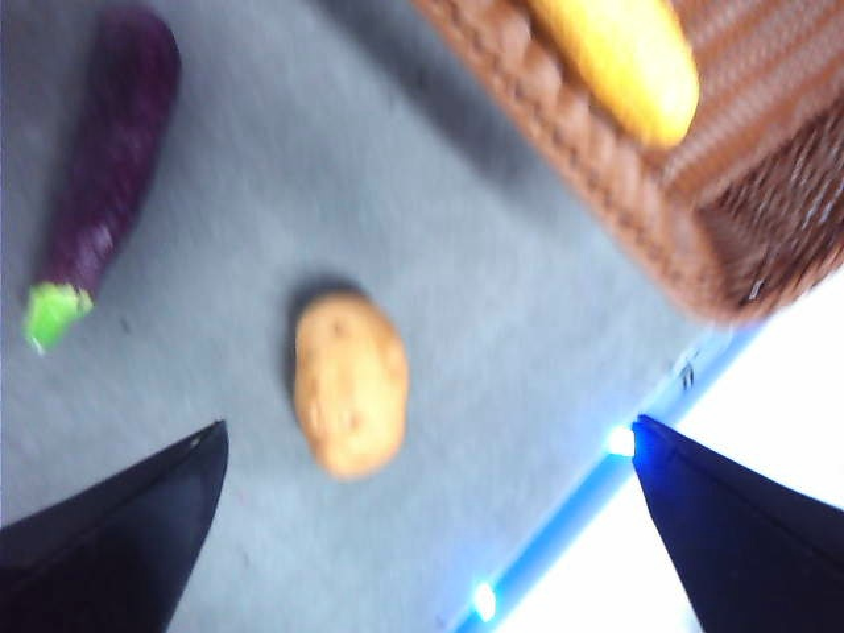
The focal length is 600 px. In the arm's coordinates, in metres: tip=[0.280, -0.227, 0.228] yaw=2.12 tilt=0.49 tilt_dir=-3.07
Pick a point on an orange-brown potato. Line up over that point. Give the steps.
Orange-brown potato: at (350, 381)
Going straight down, the gripper lands at: (351, 398)
Offset right in the picture ≈ -0.001 m
Offset up in the picture ≈ 0.008 m
Picture right, in the arm's axes = (cos(yaw), sin(yaw)) = (cos(2.12), sin(2.12)) = (-0.522, 0.853)
Picture up, in the arm's axes = (-sin(yaw), cos(yaw)) = (-0.853, -0.522)
Move = offset right × picture right + offset up × picture up = -0.001 × (-0.522, 0.853) + 0.008 × (-0.853, -0.522) = (-0.006, -0.005) m
Goal = tip + move = (0.280, -0.227) + (-0.006, -0.005) = (0.274, -0.232) m
Length of the move = √((-0.006)² + (-0.005)²) = 0.008 m
Already lined up (within 0.02 m)? 0.008 < 0.02, so yes
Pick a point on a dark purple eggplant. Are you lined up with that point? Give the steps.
Dark purple eggplant: at (103, 160)
Going straight down, the gripper lands at: (351, 398)
Offset right in the picture ≈ -0.116 m
Offset up in the picture ≈ 0.113 m
Picture right, in the arm's axes = (cos(yaw), sin(yaw)) = (cos(2.12), sin(2.12)) = (-0.522, 0.853)
Picture up, in the arm's axes = (-sin(yaw), cos(yaw)) = (-0.853, -0.522)
Move = offset right × picture right + offset up × picture up = -0.116 × (-0.522, 0.853) + 0.113 × (-0.853, -0.522) = (-0.036, -0.158) m
Goal = tip + move = (0.280, -0.227) + (-0.036, -0.158) = (0.244, -0.385) m
Length of the move = √((-0.036)² + (-0.158)²) = 0.162 m
Lined up (within 0.02 m)? 0.162 ≥ 0.02, so no
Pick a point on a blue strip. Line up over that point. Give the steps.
Blue strip: at (579, 526)
Going straight down, the gripper lands at: (351, 398)
Offset right in the picture ≈ 0.153 m
Offset up in the picture ≈ -0.088 m
Picture right, in the arm's axes = (cos(yaw), sin(yaw)) = (cos(2.12), sin(2.12)) = (-0.522, 0.853)
Picture up, in the arm's axes = (-sin(yaw), cos(yaw)) = (-0.853, -0.522)
Move = offset right × picture right + offset up × picture up = 0.153 × (-0.522, 0.853) + (-0.088) × (-0.853, -0.522) = (-0.005, 0.176) m
Goal = tip + move = (0.280, -0.227) + (-0.005, 0.176) = (0.275, -0.051) m
Length of the move = √((-0.005)² + 0.176²) = 0.176 m
Already lined up (within 0.02 m)? 0.176 ≥ 0.02, so no
